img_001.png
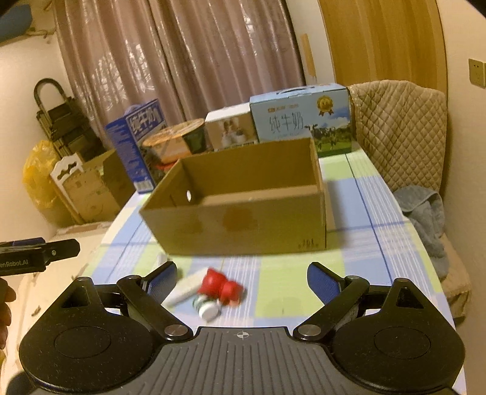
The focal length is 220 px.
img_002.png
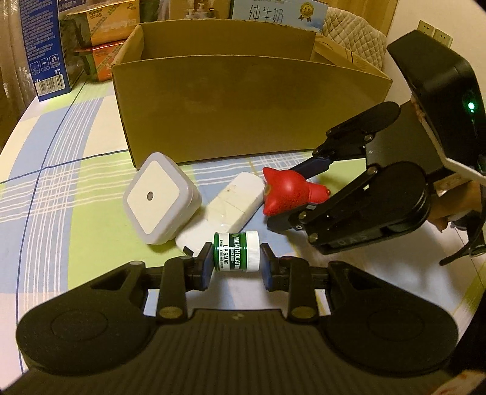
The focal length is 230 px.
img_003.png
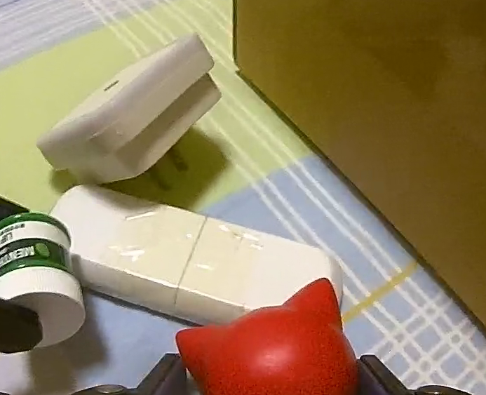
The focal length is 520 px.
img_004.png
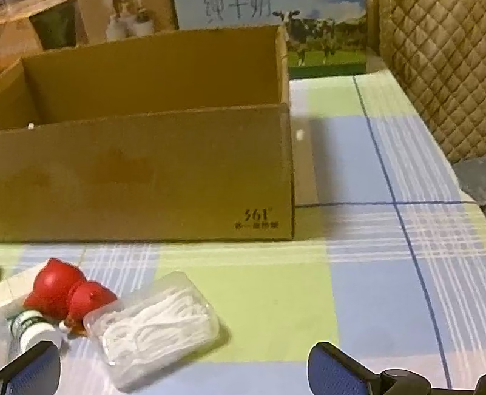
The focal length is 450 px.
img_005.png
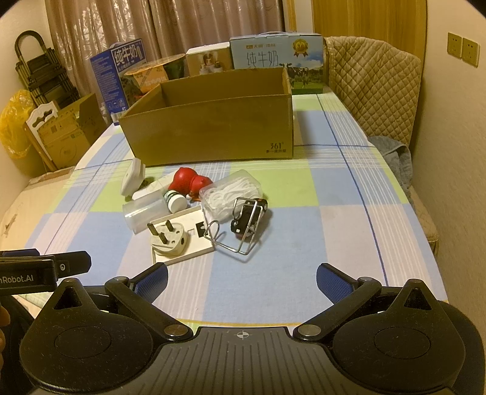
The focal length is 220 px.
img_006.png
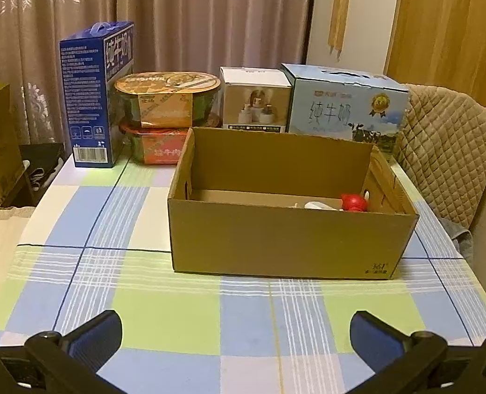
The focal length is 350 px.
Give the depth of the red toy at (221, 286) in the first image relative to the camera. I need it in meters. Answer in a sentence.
The red toy at (221, 286) in the first image appears at a camera distance of 0.343 metres.
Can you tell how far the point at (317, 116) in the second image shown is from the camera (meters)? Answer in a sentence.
The estimated depth of the point at (317, 116) in the second image shown from the camera is 0.248 metres.
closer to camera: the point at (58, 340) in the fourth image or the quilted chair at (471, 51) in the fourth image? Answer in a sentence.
Checking the point at (58, 340) in the fourth image against the quilted chair at (471, 51) in the fourth image, the one with less depth is the point at (58, 340) in the fourth image.
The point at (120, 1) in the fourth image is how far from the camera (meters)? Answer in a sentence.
Looking through the camera, the point at (120, 1) in the fourth image is about 0.573 metres away.
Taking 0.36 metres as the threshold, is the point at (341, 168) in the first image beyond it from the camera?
Yep.
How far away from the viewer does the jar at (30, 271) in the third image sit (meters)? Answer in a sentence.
The estimated depth of the jar at (30, 271) in the third image from the camera is 0.140 metres.
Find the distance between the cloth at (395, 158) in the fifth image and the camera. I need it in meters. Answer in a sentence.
The z-distance from the camera to the cloth at (395, 158) in the fifth image is 0.699 metres.
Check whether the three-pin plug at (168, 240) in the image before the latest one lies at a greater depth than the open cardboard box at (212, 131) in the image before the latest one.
Nope.
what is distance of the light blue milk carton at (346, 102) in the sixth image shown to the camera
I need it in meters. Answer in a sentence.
The distance between the lens and the light blue milk carton at (346, 102) in the sixth image shown is 0.685 metres.
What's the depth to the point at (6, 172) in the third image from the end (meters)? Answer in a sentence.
The point at (6, 172) in the third image from the end sits 0.361 metres from the camera.
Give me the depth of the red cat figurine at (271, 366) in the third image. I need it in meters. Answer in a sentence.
Seen from the camera, the red cat figurine at (271, 366) in the third image lies at a depth of 0.130 metres.
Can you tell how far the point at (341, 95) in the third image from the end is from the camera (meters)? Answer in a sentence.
The point at (341, 95) in the third image from the end lies at roughly 0.611 metres from the camera.
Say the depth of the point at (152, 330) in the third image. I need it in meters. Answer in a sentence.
Seen from the camera, the point at (152, 330) in the third image lies at a depth of 0.175 metres.
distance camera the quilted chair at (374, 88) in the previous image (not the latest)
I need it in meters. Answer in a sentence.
Looking through the camera, the quilted chair at (374, 88) in the previous image (not the latest) is about 0.641 metres away.
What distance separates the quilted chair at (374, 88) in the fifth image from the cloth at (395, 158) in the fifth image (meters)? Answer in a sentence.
distance from the quilted chair at (374, 88) in the fifth image to the cloth at (395, 158) in the fifth image is roughly 0.273 metres
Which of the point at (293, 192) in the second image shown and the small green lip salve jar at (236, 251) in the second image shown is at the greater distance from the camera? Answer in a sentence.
Of the pair the point at (293, 192) in the second image shown and the small green lip salve jar at (236, 251) in the second image shown, the one farther out is the point at (293, 192) in the second image shown.
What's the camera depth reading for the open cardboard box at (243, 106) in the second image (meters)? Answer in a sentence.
Seen from the camera, the open cardboard box at (243, 106) in the second image lies at a depth of 0.213 metres.
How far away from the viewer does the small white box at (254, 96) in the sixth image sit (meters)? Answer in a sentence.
The depth of the small white box at (254, 96) in the sixth image is 0.661 metres.
